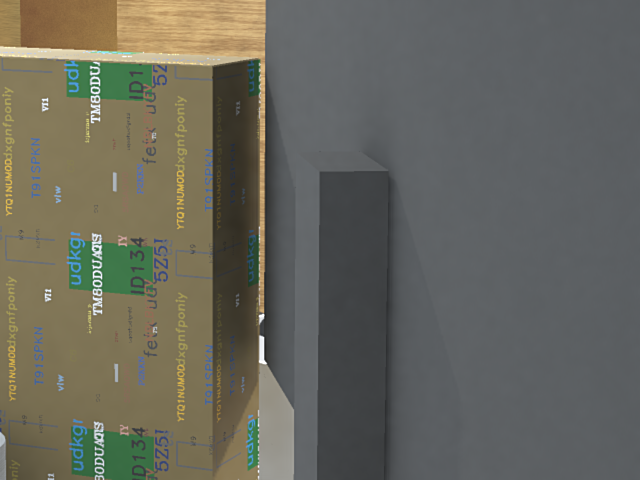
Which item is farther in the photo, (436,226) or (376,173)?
(376,173)

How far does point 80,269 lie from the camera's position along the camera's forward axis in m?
1.02

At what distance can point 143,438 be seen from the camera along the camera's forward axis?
1.02 meters

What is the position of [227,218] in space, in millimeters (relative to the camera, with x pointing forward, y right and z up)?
(1002, -47, 11)

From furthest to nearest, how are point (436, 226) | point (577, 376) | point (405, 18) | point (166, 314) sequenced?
point (166, 314)
point (405, 18)
point (436, 226)
point (577, 376)

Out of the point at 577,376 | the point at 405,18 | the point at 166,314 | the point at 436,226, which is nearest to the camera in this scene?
the point at 577,376

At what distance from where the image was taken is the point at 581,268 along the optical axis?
476 mm

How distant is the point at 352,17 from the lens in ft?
2.53

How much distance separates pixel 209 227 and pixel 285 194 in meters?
0.05

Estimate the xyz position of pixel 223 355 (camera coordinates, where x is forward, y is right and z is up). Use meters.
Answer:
(1.010, -0.050, -0.060)

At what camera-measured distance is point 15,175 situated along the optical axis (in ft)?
3.37

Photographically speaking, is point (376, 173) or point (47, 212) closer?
point (376, 173)

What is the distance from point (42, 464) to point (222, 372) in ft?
0.38

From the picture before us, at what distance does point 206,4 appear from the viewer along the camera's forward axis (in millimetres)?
4564

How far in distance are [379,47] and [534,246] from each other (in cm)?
21.6

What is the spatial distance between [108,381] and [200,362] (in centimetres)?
5.6

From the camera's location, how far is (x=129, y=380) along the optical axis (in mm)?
1018

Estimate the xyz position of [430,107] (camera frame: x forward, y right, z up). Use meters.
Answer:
(0.636, 0.036, 0.043)

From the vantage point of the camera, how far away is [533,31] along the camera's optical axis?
51.4 cm

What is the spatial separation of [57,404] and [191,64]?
0.20 m

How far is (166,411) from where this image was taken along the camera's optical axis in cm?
101.3

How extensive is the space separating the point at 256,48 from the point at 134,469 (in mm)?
3561
